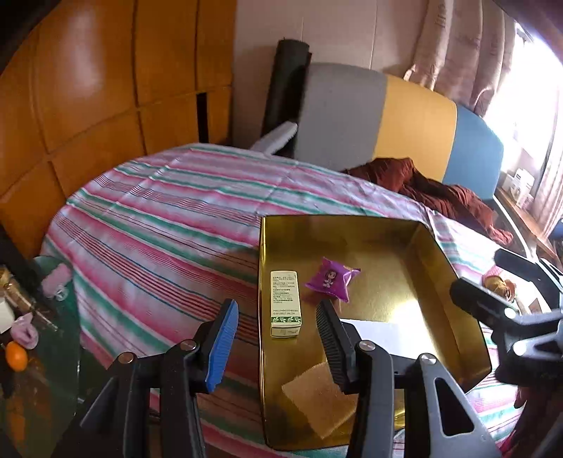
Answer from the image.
Question: i need the depth for the crumpled rust-red cloth at pixel (439, 190)
Report lengths in cm. No need to be exact.
Answer: 53 cm

Question: i need the depth for the crinkled purple foil snack packet at pixel (330, 279)
Report lengths in cm. No need to be exact.
Answer: 26 cm

Question: i need the depth for the coarse tan square sponge at pixel (318, 402)
Report lengths in cm. No need to be exact.
Answer: 12 cm

Question: i need the depth for point (416, 93)
Report lengths in cm. No need to be exact.
Answer: 65 cm

Question: i need the depth for point (279, 254)
Report lengths in cm. No need to be exact.
Answer: 32 cm

Question: i need the depth for point (292, 336)
Report lengths in cm. No need to be exact.
Answer: 23 cm

Question: Work out how much farther point (312, 104) lies from the camera than point (289, 424) does. Report lengths in cm. No need to be exact.
Answer: 69 cm

